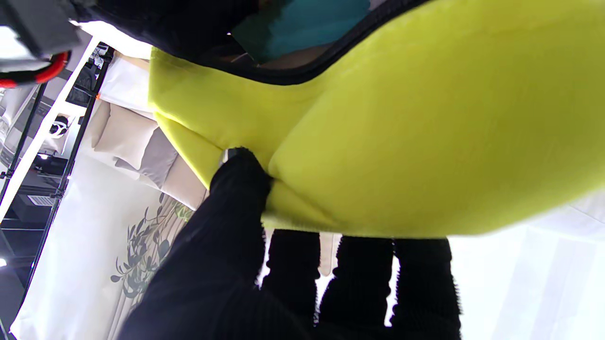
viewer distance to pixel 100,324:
73 centimetres.
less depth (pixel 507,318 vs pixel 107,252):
Pixel 507,318.
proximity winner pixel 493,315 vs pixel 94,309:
Pixel 493,315.
